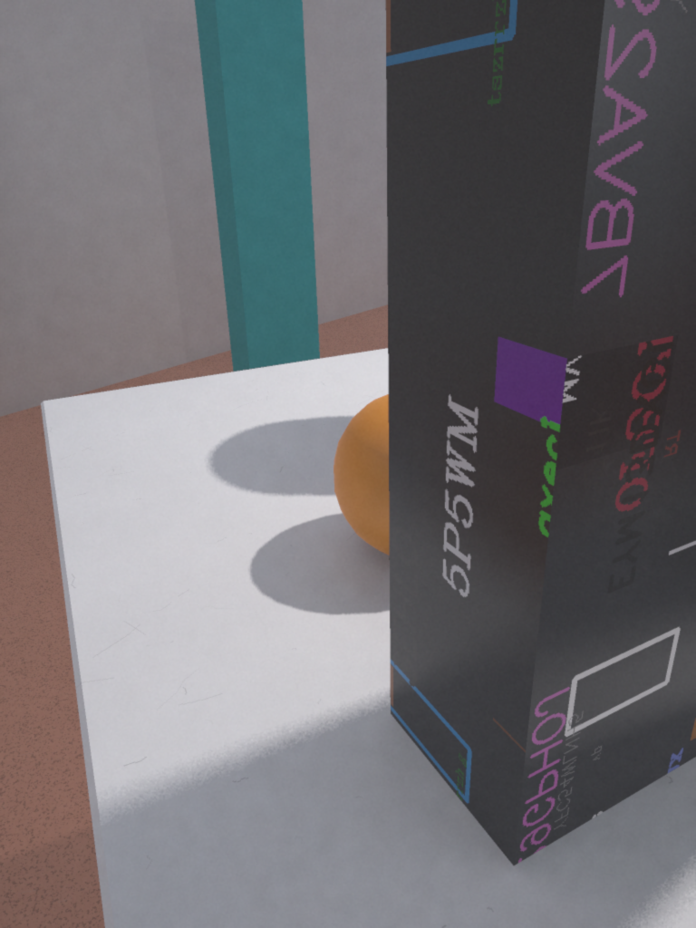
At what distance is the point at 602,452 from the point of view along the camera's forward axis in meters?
0.115

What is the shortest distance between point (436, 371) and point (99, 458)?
0.894 feet

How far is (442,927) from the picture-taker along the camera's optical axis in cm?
14.1

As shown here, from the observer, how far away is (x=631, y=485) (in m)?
0.122

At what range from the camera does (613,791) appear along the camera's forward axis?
16.1 centimetres

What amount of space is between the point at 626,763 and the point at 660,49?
0.143m

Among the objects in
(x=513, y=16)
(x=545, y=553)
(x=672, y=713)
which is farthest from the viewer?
(x=672, y=713)

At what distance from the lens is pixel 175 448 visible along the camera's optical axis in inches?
14.64

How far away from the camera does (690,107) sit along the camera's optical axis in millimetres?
97

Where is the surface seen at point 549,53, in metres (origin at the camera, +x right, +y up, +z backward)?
(0.027, 0.056, -0.093)

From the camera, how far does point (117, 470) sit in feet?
1.141

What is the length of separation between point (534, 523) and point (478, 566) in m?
0.022

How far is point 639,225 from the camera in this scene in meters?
0.100

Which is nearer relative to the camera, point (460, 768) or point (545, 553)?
point (545, 553)

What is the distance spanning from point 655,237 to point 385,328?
4.423 meters

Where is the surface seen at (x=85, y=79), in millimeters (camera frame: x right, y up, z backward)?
(-1164, 1707, -3062)

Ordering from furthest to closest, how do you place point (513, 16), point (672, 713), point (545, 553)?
point (672, 713)
point (545, 553)
point (513, 16)

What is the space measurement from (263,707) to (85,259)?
3468 millimetres

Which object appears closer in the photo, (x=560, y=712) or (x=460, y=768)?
(x=560, y=712)

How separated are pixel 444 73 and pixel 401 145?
0.017 metres

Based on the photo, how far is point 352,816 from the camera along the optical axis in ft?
0.540

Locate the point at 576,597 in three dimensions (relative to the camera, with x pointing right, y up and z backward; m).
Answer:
(0.042, -0.024, -0.126)

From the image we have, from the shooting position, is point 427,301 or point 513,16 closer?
point 513,16
